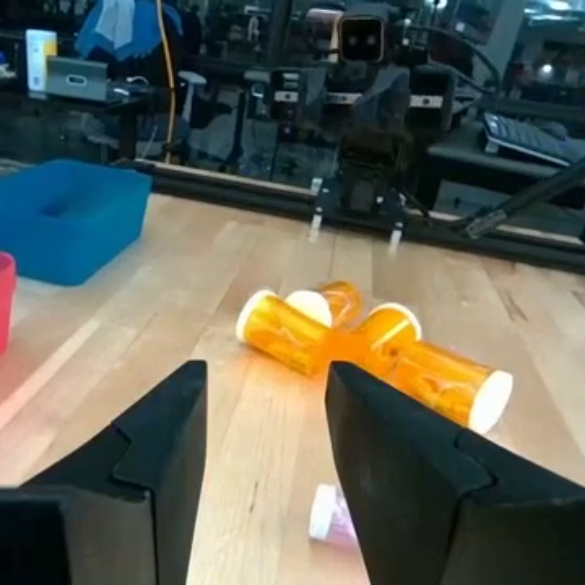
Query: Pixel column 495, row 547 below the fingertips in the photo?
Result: yes
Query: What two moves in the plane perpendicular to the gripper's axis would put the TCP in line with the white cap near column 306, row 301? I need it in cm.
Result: 5.8 right and 8.9 down
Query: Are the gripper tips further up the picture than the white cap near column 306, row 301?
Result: no
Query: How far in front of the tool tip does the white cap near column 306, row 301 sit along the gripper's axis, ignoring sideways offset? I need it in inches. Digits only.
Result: 11.7
